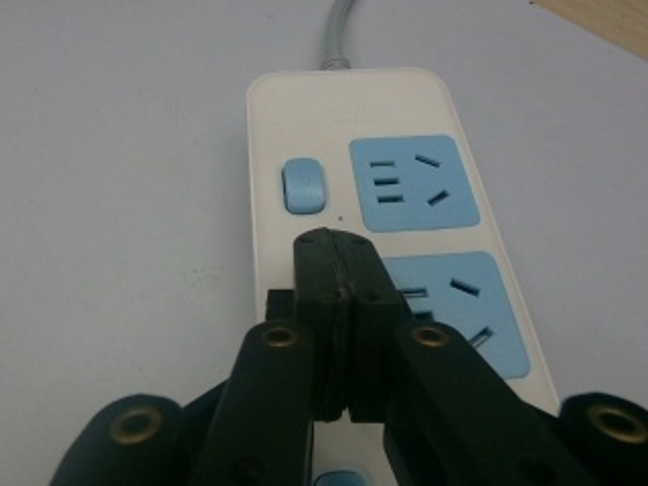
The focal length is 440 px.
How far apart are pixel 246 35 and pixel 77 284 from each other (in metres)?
0.136

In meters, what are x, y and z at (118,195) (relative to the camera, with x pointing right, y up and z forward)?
(-0.076, 0.018, 0.156)

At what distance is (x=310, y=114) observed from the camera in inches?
5.66

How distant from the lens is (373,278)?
0.082 m

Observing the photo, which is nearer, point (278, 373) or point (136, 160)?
point (278, 373)

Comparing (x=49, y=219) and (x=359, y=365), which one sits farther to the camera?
(x=49, y=219)

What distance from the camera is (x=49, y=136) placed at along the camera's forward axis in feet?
0.546

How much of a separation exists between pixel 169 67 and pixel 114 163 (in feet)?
0.182

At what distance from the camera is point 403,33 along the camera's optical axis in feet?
0.699

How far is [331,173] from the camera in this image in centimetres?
13.3

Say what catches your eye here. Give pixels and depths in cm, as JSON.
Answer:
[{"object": "blue switch", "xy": [302, 185], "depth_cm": 12.7}]

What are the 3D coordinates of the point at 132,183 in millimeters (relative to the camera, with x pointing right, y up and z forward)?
(-72, 22, 159)

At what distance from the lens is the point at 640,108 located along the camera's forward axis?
0.657ft

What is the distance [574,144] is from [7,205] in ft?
0.725

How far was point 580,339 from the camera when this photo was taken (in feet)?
0.480

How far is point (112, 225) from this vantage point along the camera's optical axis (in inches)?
5.91

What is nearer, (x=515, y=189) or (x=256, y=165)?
(x=256, y=165)

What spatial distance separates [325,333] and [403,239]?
5.3 cm
